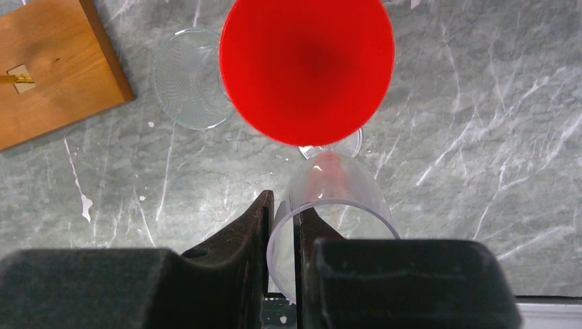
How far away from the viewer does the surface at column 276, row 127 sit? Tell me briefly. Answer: The depth of the surface at column 276, row 127 is 14.9cm.
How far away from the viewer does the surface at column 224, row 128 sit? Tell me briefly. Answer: The depth of the surface at column 224, row 128 is 32.4cm.
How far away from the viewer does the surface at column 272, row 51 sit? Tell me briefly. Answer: The depth of the surface at column 272, row 51 is 15.1cm.
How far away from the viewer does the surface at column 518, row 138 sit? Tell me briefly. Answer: The depth of the surface at column 518, row 138 is 28.9cm.
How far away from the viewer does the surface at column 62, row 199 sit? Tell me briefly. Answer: The depth of the surface at column 62, row 199 is 37.8cm.
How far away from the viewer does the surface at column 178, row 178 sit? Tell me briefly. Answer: The depth of the surface at column 178, row 178 is 34.8cm.
